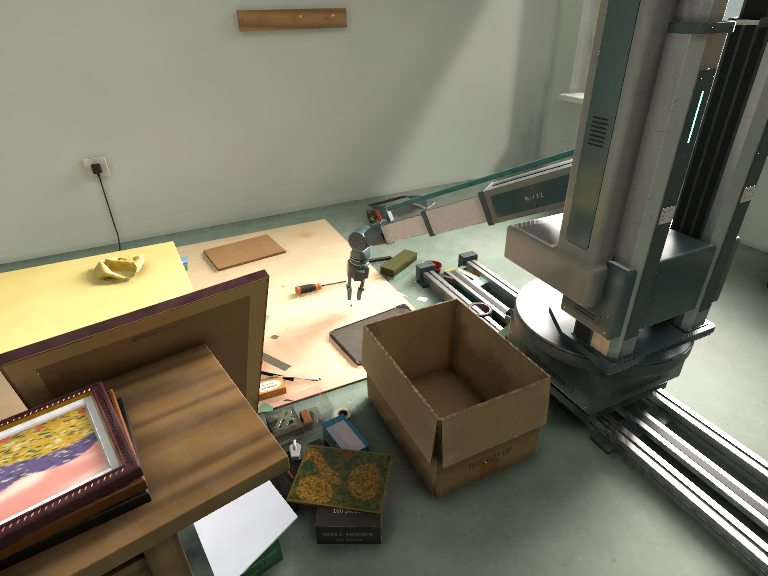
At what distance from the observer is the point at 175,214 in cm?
234.7

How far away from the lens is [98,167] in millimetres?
2090

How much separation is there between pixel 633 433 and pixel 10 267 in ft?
8.018

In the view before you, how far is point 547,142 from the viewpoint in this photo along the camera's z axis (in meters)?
3.066

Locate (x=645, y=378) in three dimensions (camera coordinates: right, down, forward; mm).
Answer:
(650, 225, 1205)

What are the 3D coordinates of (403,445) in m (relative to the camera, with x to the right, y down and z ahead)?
(0.047, 0.381, 1.174)

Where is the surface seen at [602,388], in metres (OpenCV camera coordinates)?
(0.511, 0.235, 1.134)

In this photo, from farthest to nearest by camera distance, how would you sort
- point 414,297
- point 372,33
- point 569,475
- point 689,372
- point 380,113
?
1. point 380,113
2. point 372,33
3. point 414,297
4. point 689,372
5. point 569,475

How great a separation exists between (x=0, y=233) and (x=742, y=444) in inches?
106.84

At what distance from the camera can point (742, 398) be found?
1317 millimetres

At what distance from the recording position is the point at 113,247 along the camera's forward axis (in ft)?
7.382

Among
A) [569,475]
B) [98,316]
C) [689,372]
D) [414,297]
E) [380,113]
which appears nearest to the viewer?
[569,475]

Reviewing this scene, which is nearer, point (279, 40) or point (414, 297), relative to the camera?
point (414, 297)

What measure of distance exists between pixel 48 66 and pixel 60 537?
2.010 m

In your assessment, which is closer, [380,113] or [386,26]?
[386,26]

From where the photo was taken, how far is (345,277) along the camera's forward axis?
193.6 centimetres

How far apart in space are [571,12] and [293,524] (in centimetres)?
288.5

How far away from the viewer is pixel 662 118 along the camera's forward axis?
2.726ft

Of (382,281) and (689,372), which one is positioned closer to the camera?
(689,372)

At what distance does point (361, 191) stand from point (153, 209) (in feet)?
3.510

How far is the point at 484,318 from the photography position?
5.296 feet

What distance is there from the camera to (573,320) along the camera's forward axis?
120.6cm

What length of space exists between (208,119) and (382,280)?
3.724 ft
